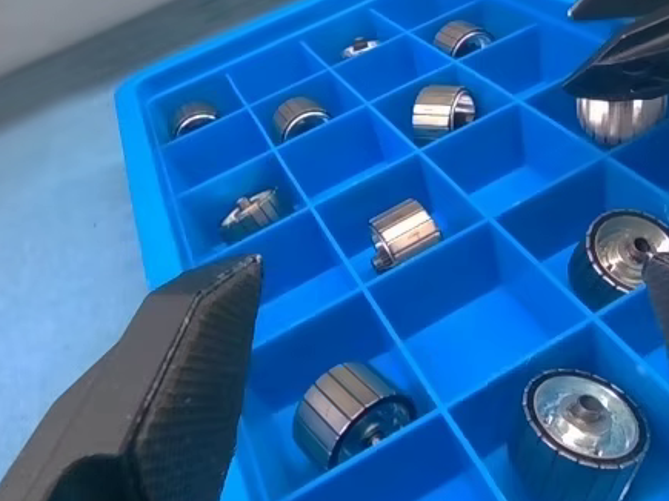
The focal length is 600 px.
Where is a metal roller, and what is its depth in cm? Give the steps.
Pixel: (579, 447)
Opposite edges: (519, 428), (641, 460)
Span in the image = √((641 - 519)² + (460 - 428)²) = 126 px
Real span ≈ 3.1 cm
Distance = focal length · real span / span in the image = 600 · 3.1 / 126 = 14.8 cm
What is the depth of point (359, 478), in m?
0.17
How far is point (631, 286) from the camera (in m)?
0.19
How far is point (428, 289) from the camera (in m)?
0.22
